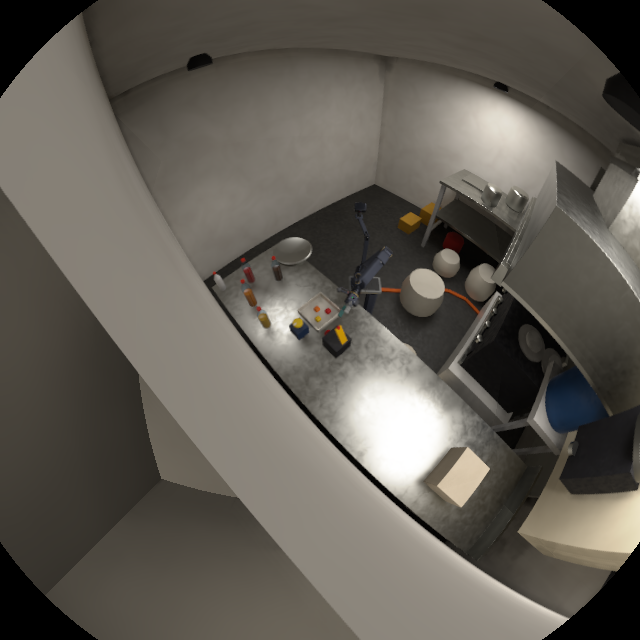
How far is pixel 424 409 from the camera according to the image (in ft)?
4.573

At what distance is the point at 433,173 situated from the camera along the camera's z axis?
10.615ft

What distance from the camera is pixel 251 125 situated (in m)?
2.047

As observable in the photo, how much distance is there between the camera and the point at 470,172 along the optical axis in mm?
2633

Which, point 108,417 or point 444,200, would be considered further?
point 444,200

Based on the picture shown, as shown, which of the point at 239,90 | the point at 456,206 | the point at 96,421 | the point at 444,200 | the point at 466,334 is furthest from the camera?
the point at 444,200

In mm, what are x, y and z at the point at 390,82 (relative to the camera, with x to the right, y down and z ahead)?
(1192, -4017, 2375)

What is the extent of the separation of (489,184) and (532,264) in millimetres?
2212

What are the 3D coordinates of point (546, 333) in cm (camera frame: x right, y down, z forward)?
(214.0, 12.8, 148.1)

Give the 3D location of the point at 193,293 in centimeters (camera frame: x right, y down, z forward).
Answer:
(-7.0, -1.5, 11.6)

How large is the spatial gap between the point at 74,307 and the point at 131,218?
0.122 m

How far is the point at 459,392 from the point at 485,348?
0.704 m

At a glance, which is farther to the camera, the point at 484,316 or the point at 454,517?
the point at 484,316

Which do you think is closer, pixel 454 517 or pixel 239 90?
pixel 454 517

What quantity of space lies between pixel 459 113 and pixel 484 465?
13.892 ft

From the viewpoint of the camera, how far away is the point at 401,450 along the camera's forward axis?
4.181ft

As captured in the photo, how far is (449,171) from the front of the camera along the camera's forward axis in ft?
9.738

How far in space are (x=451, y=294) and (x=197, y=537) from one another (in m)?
3.504

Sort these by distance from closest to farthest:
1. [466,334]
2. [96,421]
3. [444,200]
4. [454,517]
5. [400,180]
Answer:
[96,421], [454,517], [466,334], [444,200], [400,180]

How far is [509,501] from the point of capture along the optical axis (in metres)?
0.926

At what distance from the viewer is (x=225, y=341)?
111mm

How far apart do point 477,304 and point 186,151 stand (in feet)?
13.788

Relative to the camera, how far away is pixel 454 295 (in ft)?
9.644
